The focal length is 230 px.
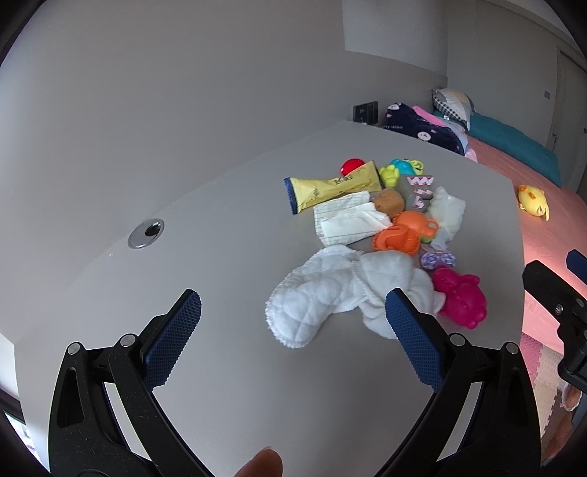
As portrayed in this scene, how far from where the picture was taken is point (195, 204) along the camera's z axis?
12.69 inches

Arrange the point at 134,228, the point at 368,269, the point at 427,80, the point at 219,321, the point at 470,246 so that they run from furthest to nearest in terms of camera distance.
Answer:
the point at 427,80, the point at 134,228, the point at 470,246, the point at 219,321, the point at 368,269

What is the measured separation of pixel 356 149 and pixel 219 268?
353 mm

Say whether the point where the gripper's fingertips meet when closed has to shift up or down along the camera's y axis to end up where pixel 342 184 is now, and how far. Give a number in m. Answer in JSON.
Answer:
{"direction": "up", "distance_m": 0.098}

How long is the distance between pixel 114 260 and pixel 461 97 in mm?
2350

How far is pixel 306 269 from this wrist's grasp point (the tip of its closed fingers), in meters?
0.086

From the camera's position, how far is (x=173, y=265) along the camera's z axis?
0.234 m

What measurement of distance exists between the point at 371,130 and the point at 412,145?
127 mm

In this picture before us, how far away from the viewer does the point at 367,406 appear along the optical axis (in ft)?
0.398

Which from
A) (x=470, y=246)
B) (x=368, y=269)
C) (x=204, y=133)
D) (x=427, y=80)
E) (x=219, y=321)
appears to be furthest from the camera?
(x=427, y=80)

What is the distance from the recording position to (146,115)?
0.760 feet

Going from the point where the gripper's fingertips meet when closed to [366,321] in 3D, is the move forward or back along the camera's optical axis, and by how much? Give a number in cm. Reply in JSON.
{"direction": "forward", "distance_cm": 2.9}

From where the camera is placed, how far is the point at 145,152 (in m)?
0.257

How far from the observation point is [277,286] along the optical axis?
0.191m

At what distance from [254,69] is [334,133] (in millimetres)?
254

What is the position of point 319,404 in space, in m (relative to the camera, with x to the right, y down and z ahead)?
(0.017, 0.121, 0.127)

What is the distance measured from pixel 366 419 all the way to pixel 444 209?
0.242m

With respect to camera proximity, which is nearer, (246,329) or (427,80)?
(246,329)

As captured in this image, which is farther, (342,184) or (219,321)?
(342,184)

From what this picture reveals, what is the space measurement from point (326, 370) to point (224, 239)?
18.4 centimetres

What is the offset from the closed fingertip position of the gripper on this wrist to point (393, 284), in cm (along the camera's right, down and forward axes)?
(6.9, 0.0, 1.4)

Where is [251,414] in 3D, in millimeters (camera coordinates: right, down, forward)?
(-31, 130, 122)

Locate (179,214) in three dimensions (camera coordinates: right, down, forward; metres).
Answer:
(-0.172, -0.030, 0.307)

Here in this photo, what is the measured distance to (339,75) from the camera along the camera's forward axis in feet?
1.588

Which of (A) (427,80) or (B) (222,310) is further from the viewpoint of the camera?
(A) (427,80)

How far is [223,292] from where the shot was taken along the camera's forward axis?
0.676 ft

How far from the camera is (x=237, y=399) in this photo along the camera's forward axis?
0.131m
